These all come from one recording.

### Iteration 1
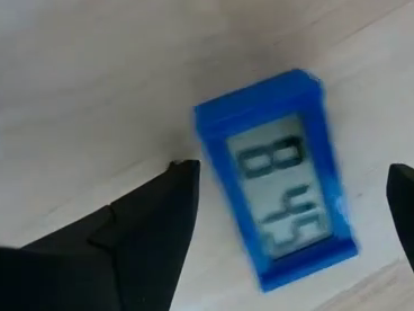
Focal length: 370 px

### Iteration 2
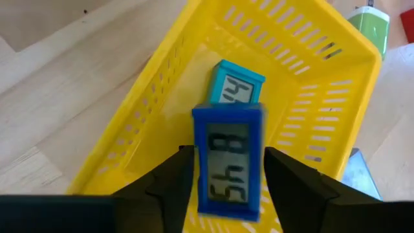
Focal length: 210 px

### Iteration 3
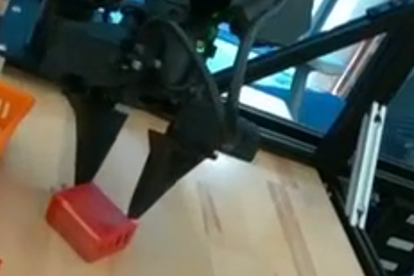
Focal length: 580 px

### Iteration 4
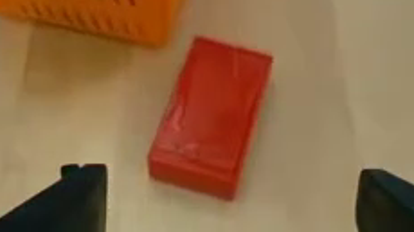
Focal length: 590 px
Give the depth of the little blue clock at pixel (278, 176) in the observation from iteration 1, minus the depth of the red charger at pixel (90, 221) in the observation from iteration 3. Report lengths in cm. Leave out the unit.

-33.8

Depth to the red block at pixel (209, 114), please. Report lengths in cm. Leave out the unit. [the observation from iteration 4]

22.8

